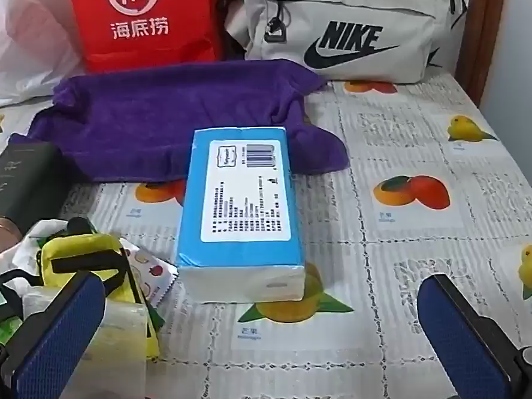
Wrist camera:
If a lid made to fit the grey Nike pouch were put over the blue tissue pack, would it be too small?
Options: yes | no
no
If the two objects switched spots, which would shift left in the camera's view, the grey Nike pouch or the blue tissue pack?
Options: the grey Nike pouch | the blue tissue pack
the grey Nike pouch
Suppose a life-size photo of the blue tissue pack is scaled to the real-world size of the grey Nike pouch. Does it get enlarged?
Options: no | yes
yes
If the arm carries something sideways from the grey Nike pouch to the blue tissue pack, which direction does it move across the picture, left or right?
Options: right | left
left
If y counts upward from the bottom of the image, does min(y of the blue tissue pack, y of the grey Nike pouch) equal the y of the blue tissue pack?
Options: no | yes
yes
